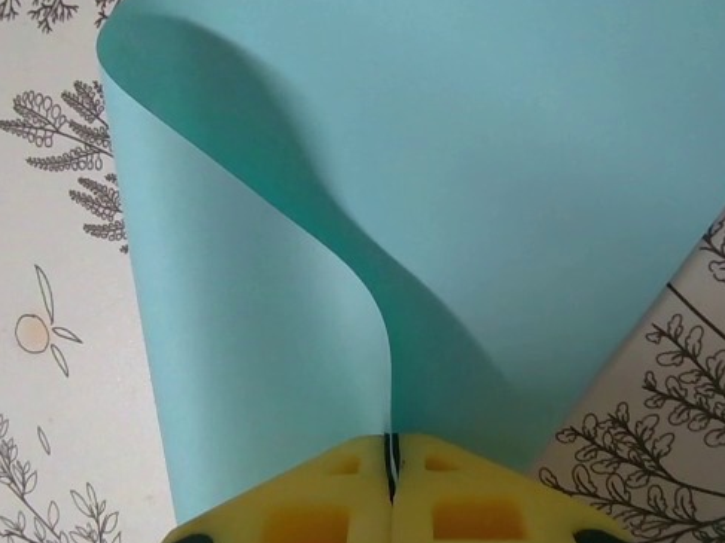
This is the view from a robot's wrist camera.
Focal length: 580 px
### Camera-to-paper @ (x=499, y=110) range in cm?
I'd estimate 9 cm.

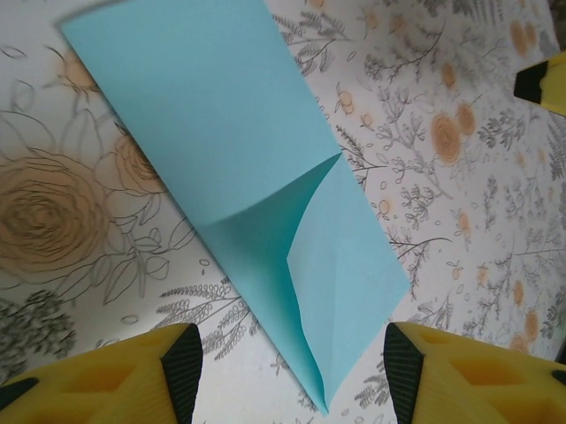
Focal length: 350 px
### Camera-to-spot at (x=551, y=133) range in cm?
I'd estimate 40 cm.

